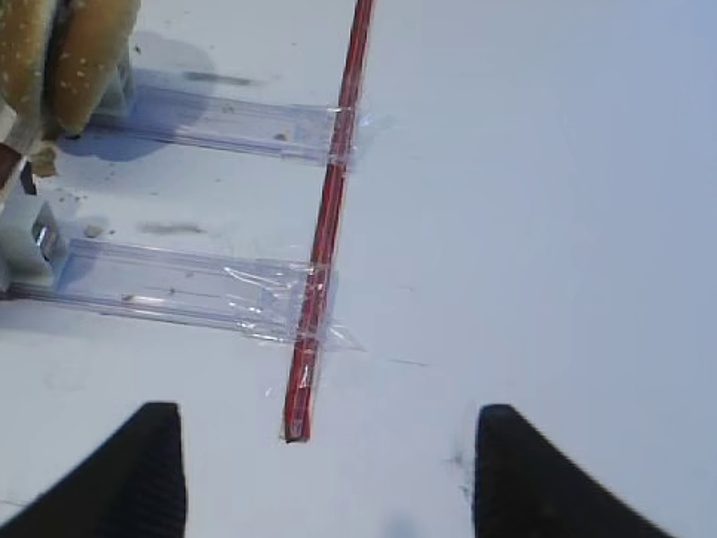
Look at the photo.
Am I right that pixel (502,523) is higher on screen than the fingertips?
no
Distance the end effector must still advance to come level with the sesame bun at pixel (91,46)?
0.234 meters
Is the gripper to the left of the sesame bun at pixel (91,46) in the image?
no
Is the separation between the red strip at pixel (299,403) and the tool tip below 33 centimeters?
yes
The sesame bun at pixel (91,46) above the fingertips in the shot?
yes
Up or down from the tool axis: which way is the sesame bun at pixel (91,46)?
up
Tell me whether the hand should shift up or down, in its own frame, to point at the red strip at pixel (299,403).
down
